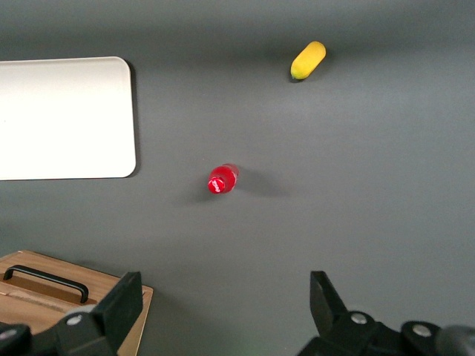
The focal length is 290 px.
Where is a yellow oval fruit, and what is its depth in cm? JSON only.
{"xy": [314, 53], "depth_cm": 56.9}
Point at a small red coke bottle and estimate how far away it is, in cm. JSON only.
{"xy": [223, 177], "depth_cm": 48.3}
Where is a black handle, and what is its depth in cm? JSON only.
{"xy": [41, 274], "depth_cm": 55.9}
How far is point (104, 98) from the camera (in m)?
0.643
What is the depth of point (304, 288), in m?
0.672
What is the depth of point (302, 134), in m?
0.635
